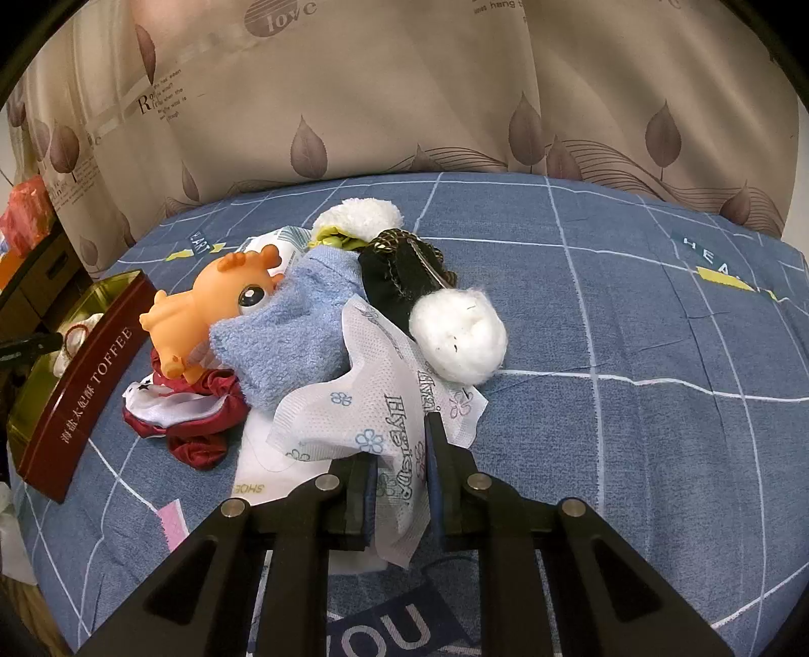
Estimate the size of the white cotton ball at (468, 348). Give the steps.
Real size ≈ 4.7 cm
Endpoints: (435, 291), (486, 380)
Apparent size = √((486 - 435)² + (380 - 291)²) = 103 px
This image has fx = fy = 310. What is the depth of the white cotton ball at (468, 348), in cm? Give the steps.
Distance from the camera = focal length × real size / apparent size = 310 × 4.7 / 103 = 14.1 cm
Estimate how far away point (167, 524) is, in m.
0.106
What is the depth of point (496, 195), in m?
0.278
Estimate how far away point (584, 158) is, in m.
0.278
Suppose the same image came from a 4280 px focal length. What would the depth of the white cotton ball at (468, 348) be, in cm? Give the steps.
Distance from the camera = focal length × real size / apparent size = 4280 × 4.7 / 103 = 195.3 cm
